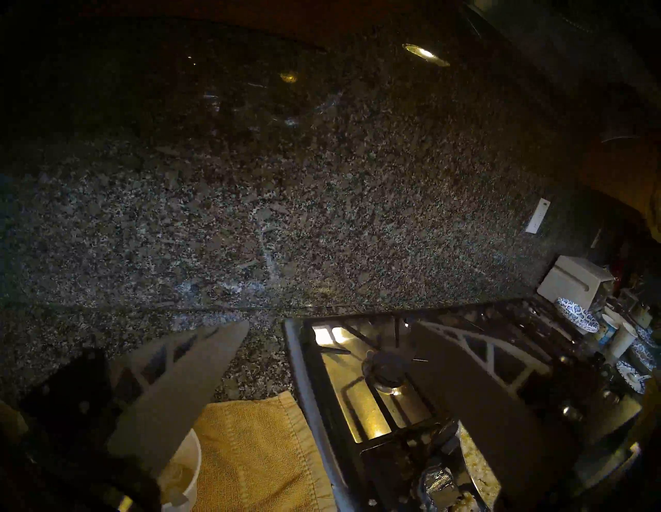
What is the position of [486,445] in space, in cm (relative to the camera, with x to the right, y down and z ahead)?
(4.5, 5.4, 6.1)

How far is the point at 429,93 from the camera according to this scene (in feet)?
1.308

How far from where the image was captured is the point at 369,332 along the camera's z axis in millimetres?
478

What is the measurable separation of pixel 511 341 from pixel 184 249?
73.1 centimetres

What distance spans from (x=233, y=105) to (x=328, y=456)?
467mm

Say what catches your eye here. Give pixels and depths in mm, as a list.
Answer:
- towel (257, 454): 263 mm

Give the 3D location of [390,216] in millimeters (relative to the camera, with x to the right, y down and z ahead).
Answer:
(121, -82, 501)

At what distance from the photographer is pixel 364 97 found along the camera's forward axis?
369mm

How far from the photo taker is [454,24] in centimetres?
33.9

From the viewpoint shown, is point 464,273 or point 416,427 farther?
point 464,273

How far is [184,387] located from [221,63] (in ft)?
1.220

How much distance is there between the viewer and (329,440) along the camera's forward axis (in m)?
0.296

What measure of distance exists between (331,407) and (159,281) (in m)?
0.341

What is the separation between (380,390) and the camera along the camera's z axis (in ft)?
1.216

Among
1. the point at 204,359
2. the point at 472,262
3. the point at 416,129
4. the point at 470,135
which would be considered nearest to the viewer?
the point at 204,359

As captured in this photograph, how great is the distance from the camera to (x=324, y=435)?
30.2cm

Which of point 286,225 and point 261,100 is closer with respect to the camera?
point 261,100

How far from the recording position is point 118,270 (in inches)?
14.28
